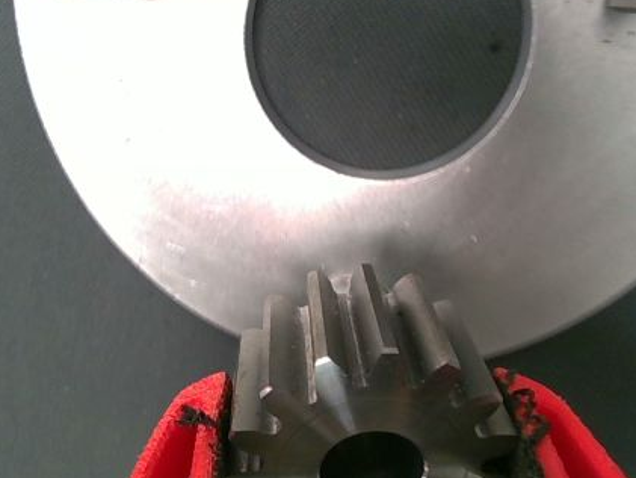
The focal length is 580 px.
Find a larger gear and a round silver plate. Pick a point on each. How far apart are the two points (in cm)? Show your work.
Larger gear: at (372, 422), depth ≈ 7.9 cm
Round silver plate: at (627, 123), depth ≈ 11.0 cm
Offset across the image ≈ 7.0 cm
Depth offset = 11.0 - 7.9 = 3.1 cm
Total distance = √(offset across the image² + depth offset²) = √(7.0² + 3.1²) = 7.7 cm
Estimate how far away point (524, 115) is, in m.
0.11
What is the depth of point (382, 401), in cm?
7.8
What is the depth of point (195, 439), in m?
0.08
